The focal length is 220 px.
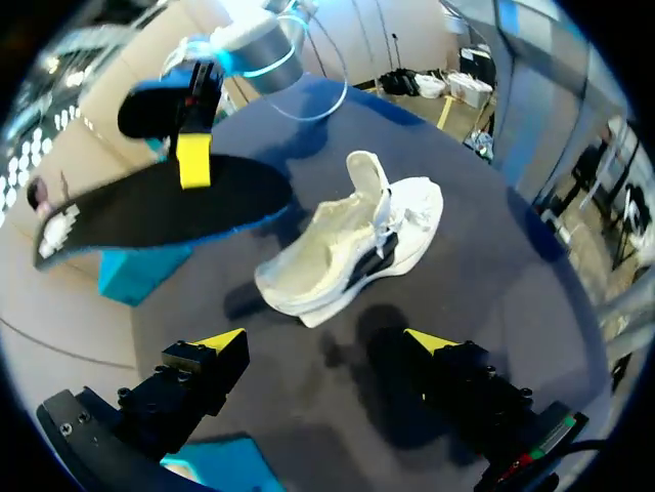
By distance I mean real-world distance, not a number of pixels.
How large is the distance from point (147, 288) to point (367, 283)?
53.9 centimetres

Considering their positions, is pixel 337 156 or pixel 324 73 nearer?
pixel 337 156

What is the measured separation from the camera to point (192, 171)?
0.394ft

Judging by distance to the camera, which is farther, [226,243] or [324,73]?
[324,73]

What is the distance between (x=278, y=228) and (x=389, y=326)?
0.257 meters

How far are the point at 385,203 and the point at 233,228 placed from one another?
4.85 inches

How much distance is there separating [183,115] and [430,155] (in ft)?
1.377

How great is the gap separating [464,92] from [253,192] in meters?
2.396

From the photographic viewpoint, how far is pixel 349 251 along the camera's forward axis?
22.9cm

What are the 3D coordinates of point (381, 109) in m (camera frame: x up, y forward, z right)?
(0.382, 0.479, 0.149)

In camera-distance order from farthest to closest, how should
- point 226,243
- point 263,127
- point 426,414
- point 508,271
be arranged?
1. point 263,127
2. point 226,243
3. point 508,271
4. point 426,414

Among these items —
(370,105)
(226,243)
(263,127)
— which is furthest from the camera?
(263,127)

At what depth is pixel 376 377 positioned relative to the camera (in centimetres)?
24.8

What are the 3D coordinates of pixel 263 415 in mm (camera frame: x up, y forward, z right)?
(-257, 256, -97)

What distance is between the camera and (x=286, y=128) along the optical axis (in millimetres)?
551

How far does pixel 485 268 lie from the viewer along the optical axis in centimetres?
26.1

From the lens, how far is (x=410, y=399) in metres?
0.222

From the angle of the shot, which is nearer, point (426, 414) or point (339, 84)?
point (426, 414)

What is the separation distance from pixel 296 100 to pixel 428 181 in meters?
0.612

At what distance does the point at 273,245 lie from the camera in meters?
0.382

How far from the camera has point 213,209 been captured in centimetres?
11.8

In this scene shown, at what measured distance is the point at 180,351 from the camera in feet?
0.213

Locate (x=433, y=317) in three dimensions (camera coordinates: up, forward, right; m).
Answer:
(-0.090, 0.261, 0.147)
